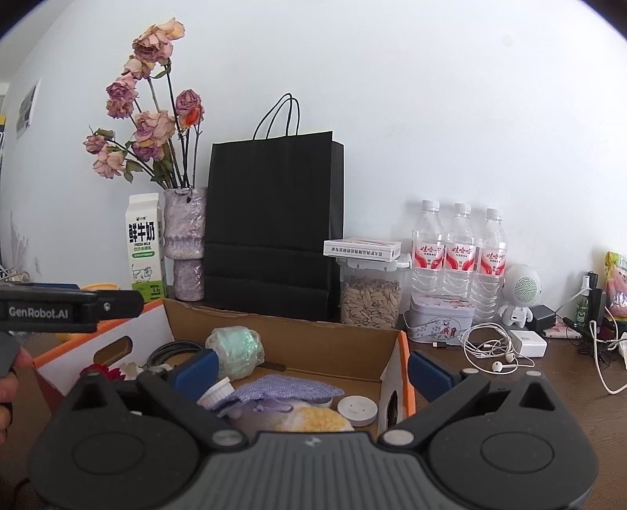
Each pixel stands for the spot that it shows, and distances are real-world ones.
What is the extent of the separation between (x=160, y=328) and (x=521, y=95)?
0.781 metres

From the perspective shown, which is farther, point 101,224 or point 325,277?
point 101,224

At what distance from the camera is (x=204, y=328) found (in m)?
0.366

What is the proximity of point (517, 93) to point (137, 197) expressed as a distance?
0.827 meters

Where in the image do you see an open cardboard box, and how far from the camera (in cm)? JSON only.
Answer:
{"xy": [314, 337], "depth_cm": 33.0}

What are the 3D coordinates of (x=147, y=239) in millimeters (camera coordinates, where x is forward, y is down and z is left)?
(519, -90, 340)

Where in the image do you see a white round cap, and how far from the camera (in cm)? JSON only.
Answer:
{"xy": [357, 410], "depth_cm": 26.2}

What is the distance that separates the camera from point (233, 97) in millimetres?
557

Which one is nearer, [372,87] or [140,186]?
[372,87]

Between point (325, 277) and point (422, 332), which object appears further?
point (325, 277)

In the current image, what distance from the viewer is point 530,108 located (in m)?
0.390

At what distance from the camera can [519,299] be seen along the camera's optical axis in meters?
0.439

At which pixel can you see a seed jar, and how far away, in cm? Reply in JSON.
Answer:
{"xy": [370, 298], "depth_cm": 45.8}

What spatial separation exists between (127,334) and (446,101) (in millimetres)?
658

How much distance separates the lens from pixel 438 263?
0.480 metres

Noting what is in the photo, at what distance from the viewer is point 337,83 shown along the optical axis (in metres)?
0.494

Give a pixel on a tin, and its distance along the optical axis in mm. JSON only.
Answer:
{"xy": [439, 322], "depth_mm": 418}

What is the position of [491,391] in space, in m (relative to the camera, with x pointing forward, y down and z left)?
(0.074, 0.033, -0.055)

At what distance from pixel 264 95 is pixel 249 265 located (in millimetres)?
382

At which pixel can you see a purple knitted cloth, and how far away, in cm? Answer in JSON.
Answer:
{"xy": [274, 392], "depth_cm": 20.0}

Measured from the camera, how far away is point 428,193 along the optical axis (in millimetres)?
505

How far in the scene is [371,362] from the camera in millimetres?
322
